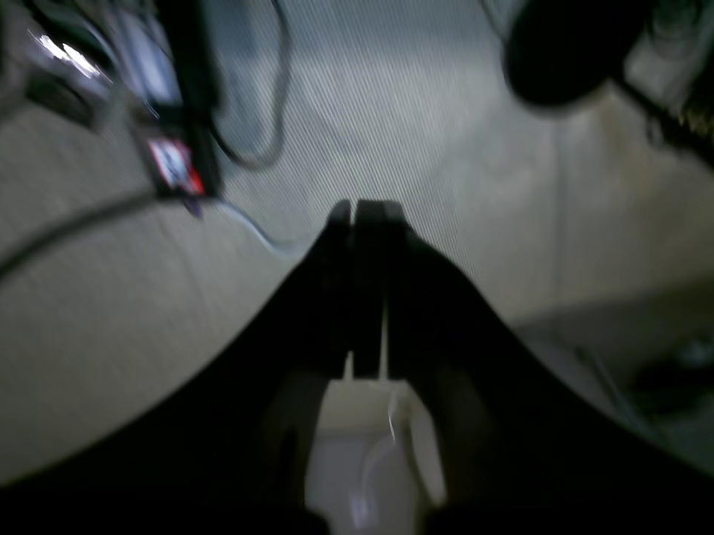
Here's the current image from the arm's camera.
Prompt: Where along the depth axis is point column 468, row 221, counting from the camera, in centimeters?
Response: 36.6 cm

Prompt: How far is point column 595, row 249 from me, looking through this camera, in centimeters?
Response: 40.3 cm

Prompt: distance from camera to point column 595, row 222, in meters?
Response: 0.380 m

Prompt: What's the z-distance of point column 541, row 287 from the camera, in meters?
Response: 0.433 m

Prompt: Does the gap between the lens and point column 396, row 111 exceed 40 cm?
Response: Nope

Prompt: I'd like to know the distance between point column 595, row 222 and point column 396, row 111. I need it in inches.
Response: 8.9 in

